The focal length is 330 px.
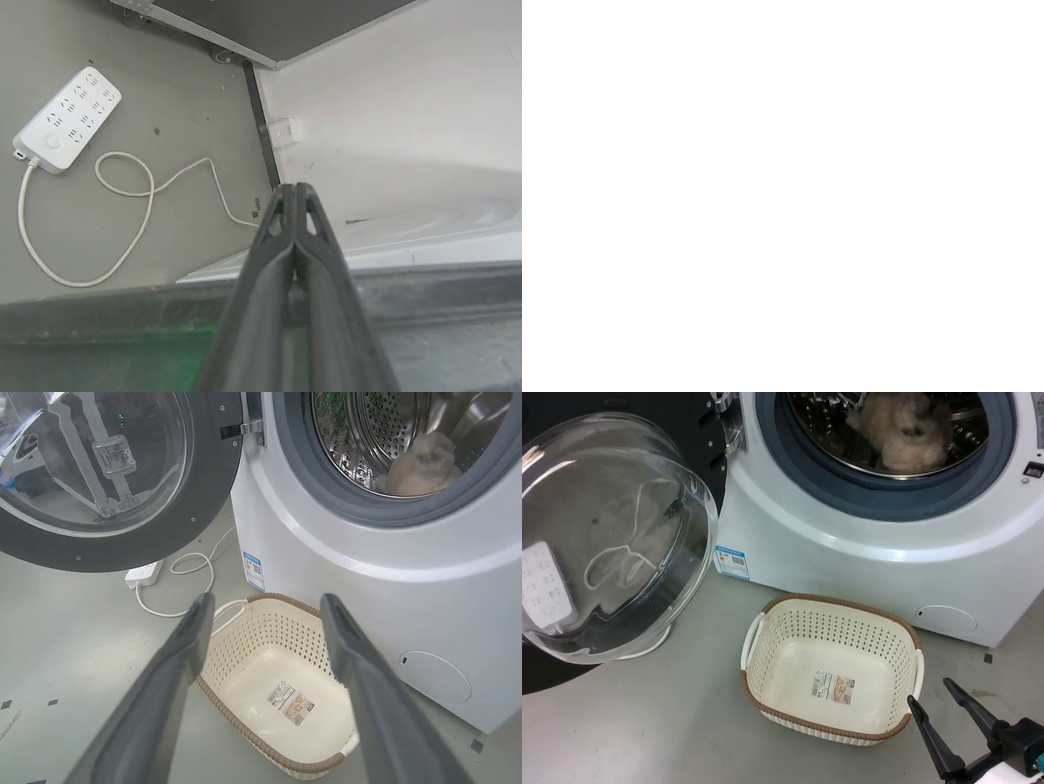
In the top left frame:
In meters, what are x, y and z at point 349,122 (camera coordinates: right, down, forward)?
(0.322, -0.265, 1.123)

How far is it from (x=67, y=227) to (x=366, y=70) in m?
0.99

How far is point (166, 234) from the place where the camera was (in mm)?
805

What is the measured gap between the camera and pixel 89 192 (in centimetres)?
68.7

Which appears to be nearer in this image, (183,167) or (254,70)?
(183,167)

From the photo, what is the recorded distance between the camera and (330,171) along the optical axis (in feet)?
3.85

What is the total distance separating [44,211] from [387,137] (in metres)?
0.96

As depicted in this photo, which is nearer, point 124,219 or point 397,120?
point 124,219

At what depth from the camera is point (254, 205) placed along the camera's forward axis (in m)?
1.11

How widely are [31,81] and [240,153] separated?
1.996 feet

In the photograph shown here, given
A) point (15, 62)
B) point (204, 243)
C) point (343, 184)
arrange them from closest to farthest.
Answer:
1. point (15, 62)
2. point (204, 243)
3. point (343, 184)

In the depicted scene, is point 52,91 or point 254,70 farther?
point 254,70

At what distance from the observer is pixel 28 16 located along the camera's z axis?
664 millimetres

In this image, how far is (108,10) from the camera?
82.6 centimetres

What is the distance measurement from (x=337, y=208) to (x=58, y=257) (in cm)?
84.0

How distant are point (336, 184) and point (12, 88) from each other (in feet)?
3.04

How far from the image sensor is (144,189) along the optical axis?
31.12 inches

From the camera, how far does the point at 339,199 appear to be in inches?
45.69

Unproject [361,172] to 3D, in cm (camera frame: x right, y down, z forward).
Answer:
(35.6, -8.4, 111.4)

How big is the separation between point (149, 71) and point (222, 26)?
0.24m

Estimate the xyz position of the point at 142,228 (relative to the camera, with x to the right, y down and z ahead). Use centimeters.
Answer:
(-26.0, 7.2, 75.8)

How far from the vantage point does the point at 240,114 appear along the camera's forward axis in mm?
1175

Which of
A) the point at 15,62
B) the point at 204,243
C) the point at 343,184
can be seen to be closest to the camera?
the point at 15,62
